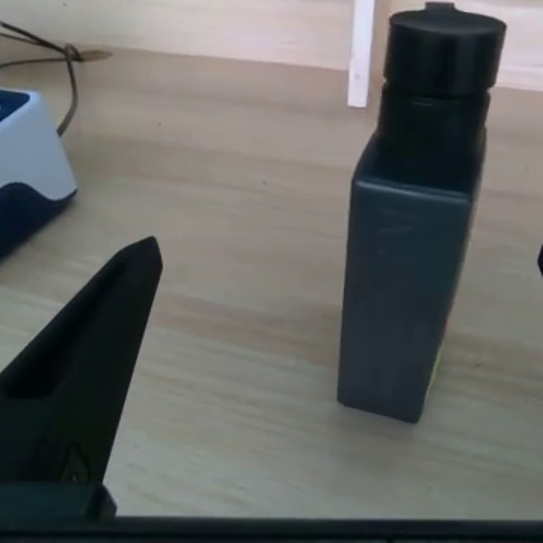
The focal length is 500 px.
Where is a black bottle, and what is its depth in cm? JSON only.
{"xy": [415, 189], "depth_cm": 13.0}
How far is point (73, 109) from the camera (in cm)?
43.7
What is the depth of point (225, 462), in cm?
18.1
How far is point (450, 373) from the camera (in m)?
0.21
